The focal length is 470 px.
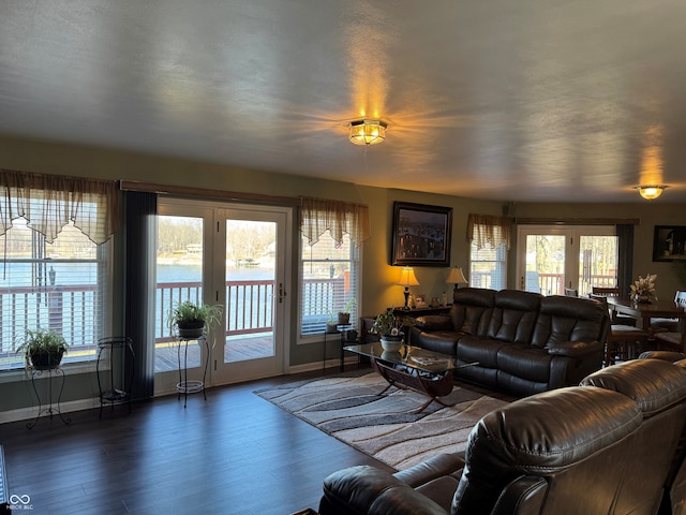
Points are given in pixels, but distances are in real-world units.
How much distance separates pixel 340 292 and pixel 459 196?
107 inches

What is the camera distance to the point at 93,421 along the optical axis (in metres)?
4.05

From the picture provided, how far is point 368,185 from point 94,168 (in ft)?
10.8

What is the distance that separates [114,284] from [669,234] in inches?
325

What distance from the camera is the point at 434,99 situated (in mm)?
2744

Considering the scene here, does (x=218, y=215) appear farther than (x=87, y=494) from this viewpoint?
Yes

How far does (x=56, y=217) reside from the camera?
4.11 meters

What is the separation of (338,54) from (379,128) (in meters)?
1.09

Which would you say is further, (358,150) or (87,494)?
(358,150)

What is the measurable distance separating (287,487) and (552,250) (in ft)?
22.1

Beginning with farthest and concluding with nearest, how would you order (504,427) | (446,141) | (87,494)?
1. (446,141)
2. (87,494)
3. (504,427)

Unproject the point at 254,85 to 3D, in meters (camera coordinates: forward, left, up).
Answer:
(2.56, 0.49, 0.94)

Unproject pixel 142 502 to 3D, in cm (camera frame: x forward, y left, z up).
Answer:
(273, 118, -143)

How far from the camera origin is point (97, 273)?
4.41m

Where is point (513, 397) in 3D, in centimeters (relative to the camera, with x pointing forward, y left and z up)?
(484, -177, -145)

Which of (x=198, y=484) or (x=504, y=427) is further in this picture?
(x=198, y=484)

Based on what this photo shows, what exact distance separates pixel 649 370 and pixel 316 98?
2137mm

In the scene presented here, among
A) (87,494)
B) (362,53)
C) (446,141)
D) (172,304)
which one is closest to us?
(362,53)

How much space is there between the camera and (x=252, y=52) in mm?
2133

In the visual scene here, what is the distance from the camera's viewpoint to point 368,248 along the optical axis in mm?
6422

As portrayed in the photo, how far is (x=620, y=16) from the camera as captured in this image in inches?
68.2

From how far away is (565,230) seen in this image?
8031 mm

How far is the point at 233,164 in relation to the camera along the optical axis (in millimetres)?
4996
